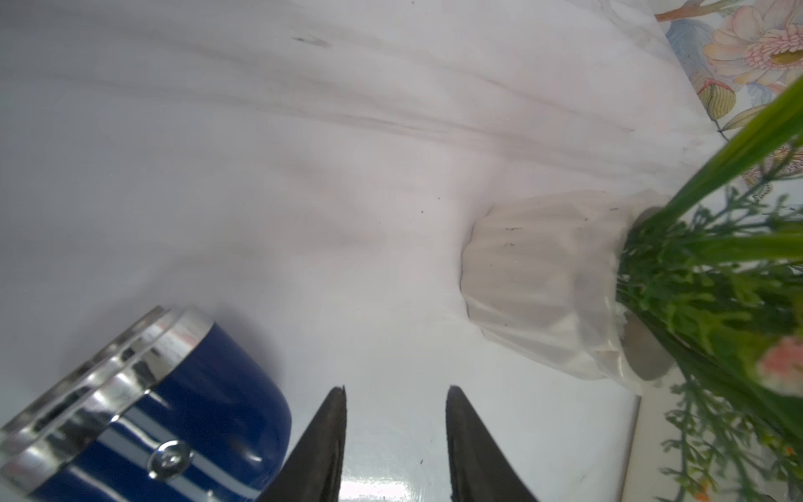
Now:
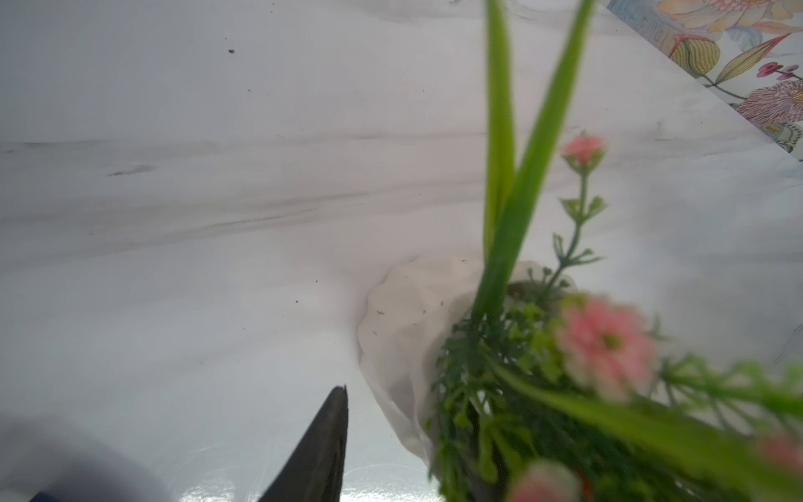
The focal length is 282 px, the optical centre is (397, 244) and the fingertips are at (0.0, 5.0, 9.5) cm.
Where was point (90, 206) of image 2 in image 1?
[273, 63]
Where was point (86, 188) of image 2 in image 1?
[272, 44]
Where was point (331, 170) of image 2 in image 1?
[463, 101]
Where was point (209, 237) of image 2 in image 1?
[363, 128]
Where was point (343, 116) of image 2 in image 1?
[478, 55]
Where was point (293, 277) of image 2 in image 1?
[422, 189]
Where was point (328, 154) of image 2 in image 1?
[462, 85]
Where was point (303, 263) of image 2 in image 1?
[430, 178]
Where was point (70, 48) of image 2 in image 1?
out of view
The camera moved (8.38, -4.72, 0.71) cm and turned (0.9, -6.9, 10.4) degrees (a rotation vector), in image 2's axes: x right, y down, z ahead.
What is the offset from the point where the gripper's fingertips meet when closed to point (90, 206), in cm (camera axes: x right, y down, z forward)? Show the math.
Match in image 1: (273, 63)
Lens distortion: small
Corrected for the turn = (273, 63) rotated by (-0.9, 6.9, -10.4) degrees = (285, 99)
Disparity in x = 285 - 90 = 195 px
Pixels from centre = 285 - 397 = -112 px
Depth = (focal length × move right - pixels from centre × move ahead) / disparity = (282 × 8.38 - (-112) × 0.71) / 195 = (2363.16 - (-79.52)) / 195 = 2442.68 / 195 = 12.5 cm
Right of the camera = (x - centre x) × depth / focal length = (90 - 397) × 12.5 / 282 = -13.6 cm
Down from the camera = (y - centre y) × depth / focal length = (206 - 244) × 12.5 / 282 = -1.7 cm
From the fingertips = (right, down, depth) - fingertips = (-13.6, -1.7, 12.5) - (0.0, 5.0, 9.5) = (-13.6, -6.7, 3.0) cm
Between the fingers? no
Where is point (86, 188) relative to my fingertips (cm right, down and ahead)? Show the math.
Match in image 1: (272, 44)
Lens distortion: small
Corrected for the turn = (272, 44) rotated by (-0.9, 6.9, -10.4) degrees = (281, 82)
Disparity in x = 281 - 86 = 195 px
Pixels from centre = 281 - 397 = -116 px
Depth = (focal length × move right - pixels from centre × move ahead) / disparity = (282 × 8.38 - (-116) × 0.71) / 195 = (2363.16 - (-82.36)) / 195 = 2445.52 / 195 = 12.5 cm
Right of the camera ≈ -13.9 cm
Down from the camera ≈ -2.3 cm
From the fingertips = (right, down, depth) - fingertips = (-13.9, -2.3, 12.5) - (0.0, 5.0, 9.5) = (-13.9, -7.3, 3.0) cm
Between the fingers? no
